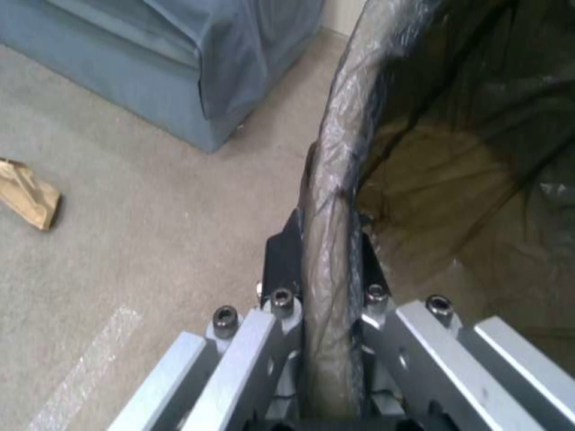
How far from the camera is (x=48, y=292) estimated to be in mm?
499

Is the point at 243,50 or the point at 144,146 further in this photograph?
the point at 144,146

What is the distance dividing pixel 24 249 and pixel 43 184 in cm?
10.6

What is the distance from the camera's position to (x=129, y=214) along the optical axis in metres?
0.616

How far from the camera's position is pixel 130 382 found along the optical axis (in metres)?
0.449

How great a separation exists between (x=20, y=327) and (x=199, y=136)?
0.434 m

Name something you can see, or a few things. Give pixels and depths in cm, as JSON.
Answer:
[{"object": "tan paper bag", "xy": [26, 195], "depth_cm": 54.7}]

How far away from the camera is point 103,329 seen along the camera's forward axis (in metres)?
0.483

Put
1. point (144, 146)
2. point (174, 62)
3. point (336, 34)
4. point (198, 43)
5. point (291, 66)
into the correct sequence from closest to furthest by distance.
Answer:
1. point (198, 43)
2. point (174, 62)
3. point (144, 146)
4. point (291, 66)
5. point (336, 34)

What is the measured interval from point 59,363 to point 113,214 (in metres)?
0.238

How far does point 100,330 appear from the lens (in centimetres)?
48.2

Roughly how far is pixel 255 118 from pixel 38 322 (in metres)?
0.595

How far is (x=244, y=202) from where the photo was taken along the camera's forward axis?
0.672 m

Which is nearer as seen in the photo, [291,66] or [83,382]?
[83,382]

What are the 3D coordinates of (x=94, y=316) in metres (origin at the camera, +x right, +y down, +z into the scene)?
(-0.323, 0.123, 0.491)

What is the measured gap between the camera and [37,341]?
455 millimetres

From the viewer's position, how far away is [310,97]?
93.5 centimetres

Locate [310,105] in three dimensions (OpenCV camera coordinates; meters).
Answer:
(0.075, -0.268, 0.914)
